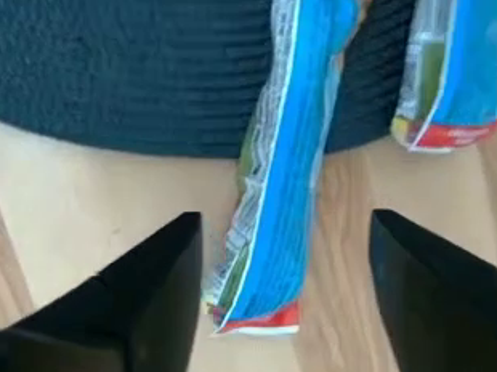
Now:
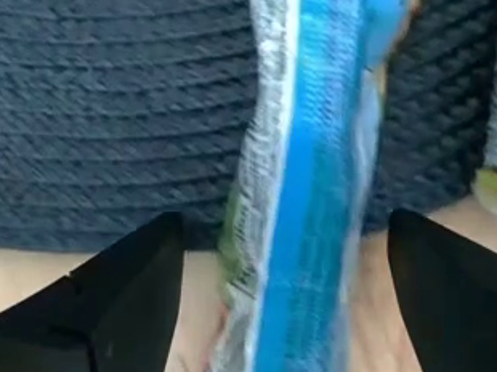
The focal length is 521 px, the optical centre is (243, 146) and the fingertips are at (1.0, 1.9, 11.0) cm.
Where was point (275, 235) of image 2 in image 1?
[279, 141]
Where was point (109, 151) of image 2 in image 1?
[178, 94]
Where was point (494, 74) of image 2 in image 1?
[404, 62]
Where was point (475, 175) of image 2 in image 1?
[392, 122]
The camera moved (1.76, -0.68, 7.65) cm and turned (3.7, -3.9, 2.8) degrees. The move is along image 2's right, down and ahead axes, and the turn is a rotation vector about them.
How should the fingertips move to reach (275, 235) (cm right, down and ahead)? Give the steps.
Same point in image 1: (279, 141)
Lens distortion: small
Corrected for the turn = (279, 141) rotated by (-3.7, 3.9, -2.8) degrees = (315, 172)
Parallax in y = 172 − 235 = -63 px
Pixels from centre = 172 − 146 = 26 px
Depth = (focal length × move down − pixels from centre × move ahead) / parallax = (521 × (-0.68) − 26 × 7.65) / (-63) = (-354.28 − 198.9) / (-63) = -553.18 / (-63) = 8.8 cm
Right of the camera = (x − centre x) × depth / focal length = (275 − 243) × 8.8 / 521 = 0.5 cm
Down from the camera = (y − centre y) × depth / focal length = (235 − 146) × 8.8 / 521 = 1.5 cm
Offset = (right, down, depth) − fingertips = (0.5, 1.5, 8.8) − (1.0, 1.9, 11.0) = (-0.5, -0.4, -2.2) cm
Is that point where the fingertips would close? maybe
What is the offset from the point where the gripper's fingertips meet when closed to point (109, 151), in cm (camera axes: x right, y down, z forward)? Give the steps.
Same point in image 1: (178, 94)
Lens distortion: small
Corrected for the turn = (178, 94) rotated by (-3.7, 3.9, -2.8) degrees = (212, 130)
Parallax in x = 212 − 109 = 103 px
Pixels from centre = 212 − 243 = -31 px
Depth = (focal length × move right − pixels from centre × move ahead) / parallax = (521 × 1.76 − (-31) × 7.65) / 103 = (916.96 − (-237.15)) / 103 = 1154.11 / 103 = 11.2 cm
Right of the camera = (x − centre x) × depth / focal length = (109 − 243) × 11.2 / 521 = -2.9 cm
Down from the camera = (y − centre y) × depth / focal length = (151 − 146) × 11.2 / 521 = 0.1 cm
Offset = (right, down, depth) − fingertips = (-2.9, 0.1, 11.2) − (1.0, 1.9, 11.0) = (-3.9, -1.8, 0.2) cm
Is that point where the fingertips would close? maybe
